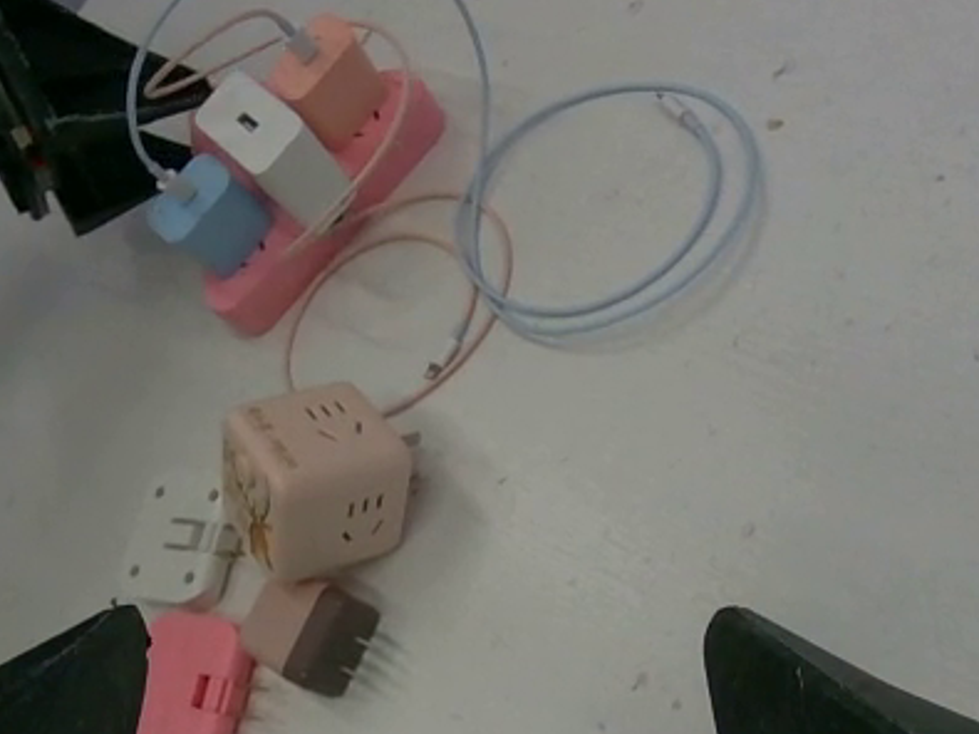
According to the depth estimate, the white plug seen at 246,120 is 42.3 cm from the camera.
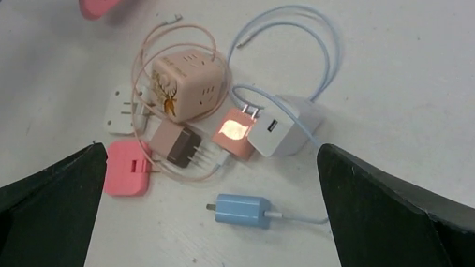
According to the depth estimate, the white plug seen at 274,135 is 32.8 cm from the camera.
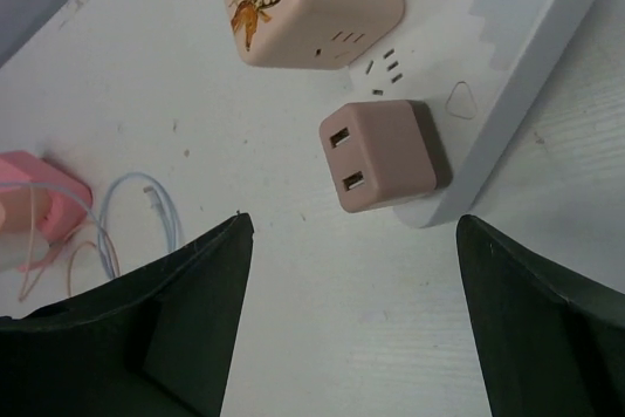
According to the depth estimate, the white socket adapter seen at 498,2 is 17.7 cm from the camera.
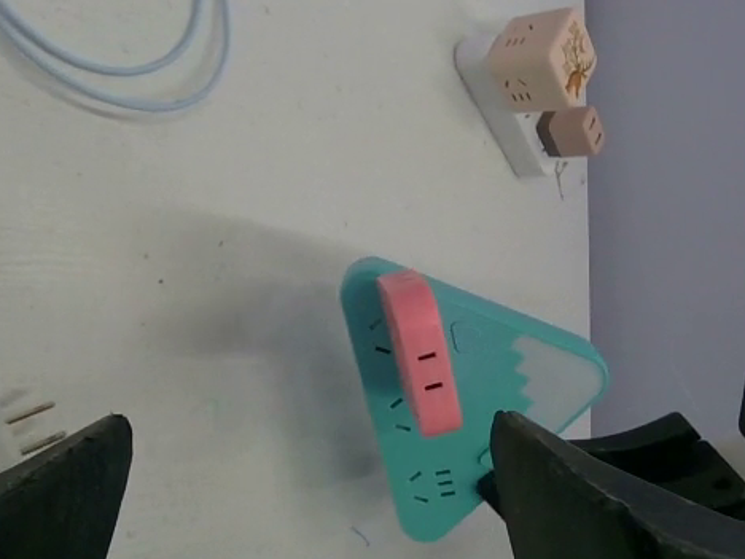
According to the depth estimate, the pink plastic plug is 23.0 cm from the camera.
